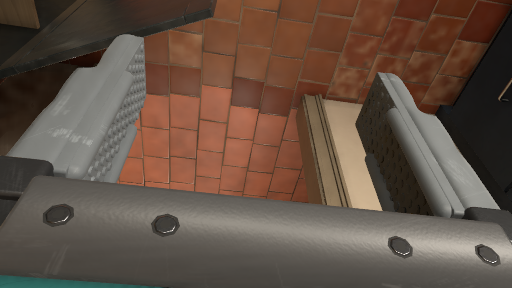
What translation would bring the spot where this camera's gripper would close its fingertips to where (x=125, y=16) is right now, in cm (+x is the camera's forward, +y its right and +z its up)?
(65.1, -29.8, 26.4)

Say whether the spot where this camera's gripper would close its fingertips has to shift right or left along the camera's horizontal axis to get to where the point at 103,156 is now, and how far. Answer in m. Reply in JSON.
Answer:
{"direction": "left", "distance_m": 0.047}

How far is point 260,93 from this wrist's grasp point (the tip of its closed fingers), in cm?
152.3

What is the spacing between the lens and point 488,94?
138.7cm

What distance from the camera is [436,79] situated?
161.7cm

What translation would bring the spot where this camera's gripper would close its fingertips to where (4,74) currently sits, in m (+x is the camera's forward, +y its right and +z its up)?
(0.603, -0.540, 0.123)

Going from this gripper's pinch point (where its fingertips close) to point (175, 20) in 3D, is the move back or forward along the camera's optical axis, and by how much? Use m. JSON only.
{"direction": "forward", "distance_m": 0.531}

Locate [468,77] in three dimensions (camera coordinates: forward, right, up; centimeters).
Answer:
(161.3, 97.2, 30.4)

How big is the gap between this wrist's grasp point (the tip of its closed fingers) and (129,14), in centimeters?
76.5

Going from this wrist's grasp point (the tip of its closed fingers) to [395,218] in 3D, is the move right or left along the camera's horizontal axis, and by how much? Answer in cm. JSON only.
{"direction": "right", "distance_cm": 2.7}

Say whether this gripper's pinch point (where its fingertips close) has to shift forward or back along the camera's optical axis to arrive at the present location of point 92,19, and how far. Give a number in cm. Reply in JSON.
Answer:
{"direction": "forward", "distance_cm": 71.7}

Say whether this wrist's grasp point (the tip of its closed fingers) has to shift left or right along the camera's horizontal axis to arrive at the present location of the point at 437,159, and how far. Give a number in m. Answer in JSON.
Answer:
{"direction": "right", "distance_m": 0.053}

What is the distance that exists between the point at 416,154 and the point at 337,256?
2.36 inches

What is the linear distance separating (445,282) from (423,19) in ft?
5.29

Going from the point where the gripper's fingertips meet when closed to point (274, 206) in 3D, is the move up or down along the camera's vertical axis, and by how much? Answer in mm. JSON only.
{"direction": "down", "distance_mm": 38}

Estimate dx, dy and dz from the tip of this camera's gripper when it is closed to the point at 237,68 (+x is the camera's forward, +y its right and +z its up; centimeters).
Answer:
(142.4, -8.4, 31.2)

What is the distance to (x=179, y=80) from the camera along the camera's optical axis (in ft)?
5.29

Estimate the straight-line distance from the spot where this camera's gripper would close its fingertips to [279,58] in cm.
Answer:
144.1

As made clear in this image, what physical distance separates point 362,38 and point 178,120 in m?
0.94

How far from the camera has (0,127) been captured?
119.3 cm
